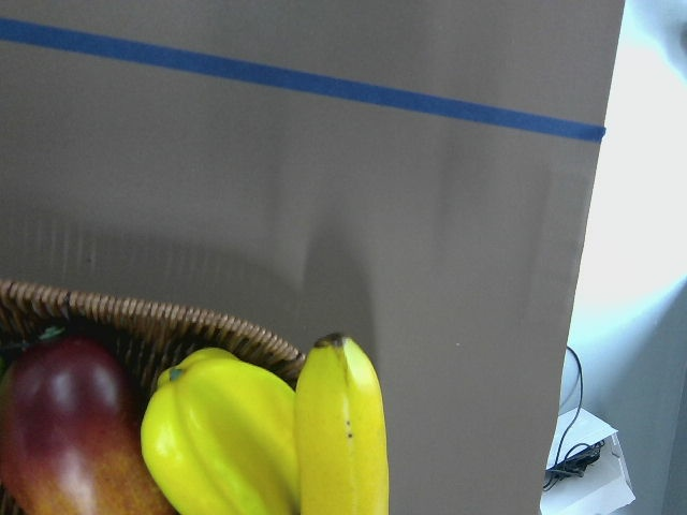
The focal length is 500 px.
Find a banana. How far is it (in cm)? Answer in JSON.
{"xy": [339, 408], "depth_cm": 19.9}
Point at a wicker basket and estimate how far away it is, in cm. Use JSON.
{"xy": [151, 335], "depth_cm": 24.5}
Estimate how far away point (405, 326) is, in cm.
30.2
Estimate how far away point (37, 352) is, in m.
0.216
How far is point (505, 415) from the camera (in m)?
0.325
